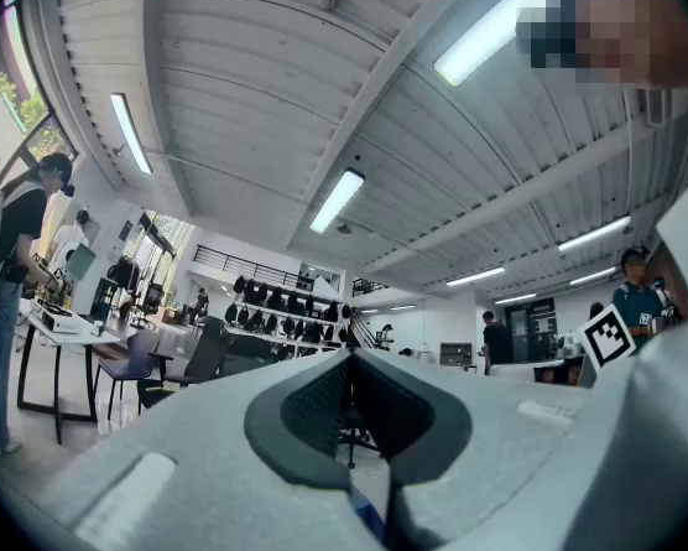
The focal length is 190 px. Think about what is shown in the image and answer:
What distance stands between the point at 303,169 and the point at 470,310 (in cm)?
538.7

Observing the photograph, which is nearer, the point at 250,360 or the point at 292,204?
the point at 250,360

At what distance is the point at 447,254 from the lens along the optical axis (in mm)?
3259

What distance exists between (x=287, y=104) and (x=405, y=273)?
157.96 inches

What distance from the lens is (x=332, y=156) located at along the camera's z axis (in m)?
1.522

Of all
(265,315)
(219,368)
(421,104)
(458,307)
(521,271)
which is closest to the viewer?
(421,104)

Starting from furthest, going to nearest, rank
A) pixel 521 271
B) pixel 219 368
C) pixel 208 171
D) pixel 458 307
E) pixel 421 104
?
pixel 458 307
pixel 521 271
pixel 208 171
pixel 219 368
pixel 421 104

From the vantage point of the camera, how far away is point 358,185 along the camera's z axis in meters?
1.577

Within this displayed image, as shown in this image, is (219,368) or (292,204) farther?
(292,204)

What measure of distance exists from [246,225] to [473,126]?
374.5 centimetres

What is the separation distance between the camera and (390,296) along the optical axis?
18.995 ft

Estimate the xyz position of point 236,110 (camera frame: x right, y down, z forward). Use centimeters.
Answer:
(-103.9, -151.6, 124.2)

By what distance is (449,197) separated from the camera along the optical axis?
195.9 centimetres

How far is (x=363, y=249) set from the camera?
3598mm

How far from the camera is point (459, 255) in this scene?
3.237 metres

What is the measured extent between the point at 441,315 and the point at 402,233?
144.45 inches

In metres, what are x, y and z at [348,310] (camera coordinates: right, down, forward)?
(0.075, 0.631, 3.376)

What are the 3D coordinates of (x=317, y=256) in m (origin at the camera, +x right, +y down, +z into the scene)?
(-0.567, -0.390, 3.923)

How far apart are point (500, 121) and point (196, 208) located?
178.48 inches

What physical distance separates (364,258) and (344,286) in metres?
0.751

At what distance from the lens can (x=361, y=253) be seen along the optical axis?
148.31 inches

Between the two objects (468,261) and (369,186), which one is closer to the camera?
(369,186)

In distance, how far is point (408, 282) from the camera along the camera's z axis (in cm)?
484.3
